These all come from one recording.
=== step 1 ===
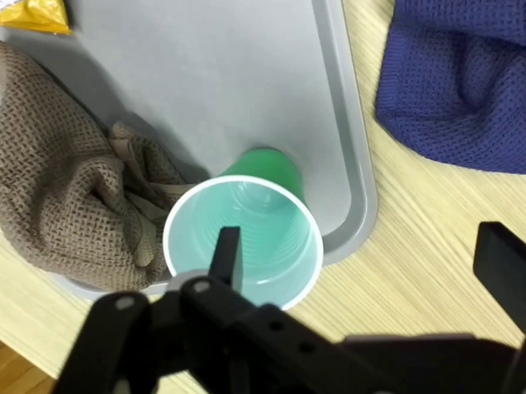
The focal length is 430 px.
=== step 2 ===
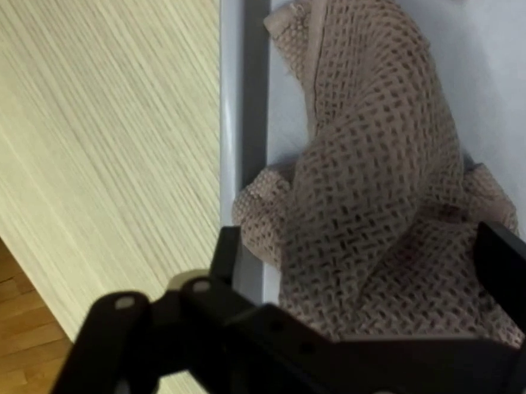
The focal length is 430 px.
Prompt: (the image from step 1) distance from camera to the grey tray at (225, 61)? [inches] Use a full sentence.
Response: Measured from the camera, the grey tray at (225, 61) is 12.9 in away.

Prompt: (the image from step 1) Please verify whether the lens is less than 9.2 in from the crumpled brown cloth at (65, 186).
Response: No

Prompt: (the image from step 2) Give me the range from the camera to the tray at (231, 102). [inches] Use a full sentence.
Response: The depth of the tray at (231, 102) is 8.2 in.

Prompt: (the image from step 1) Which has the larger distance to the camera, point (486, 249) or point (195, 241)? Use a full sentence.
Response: Between point (486, 249) and point (195, 241), the object deeper in the scene is point (195, 241).

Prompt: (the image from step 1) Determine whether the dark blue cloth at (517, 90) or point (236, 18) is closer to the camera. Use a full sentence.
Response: Between the dark blue cloth at (517, 90) and point (236, 18), the one closer to the camera is the dark blue cloth at (517, 90).

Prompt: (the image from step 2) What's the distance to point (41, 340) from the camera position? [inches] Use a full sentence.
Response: The distance from the camera to point (41, 340) is 55.4 in.

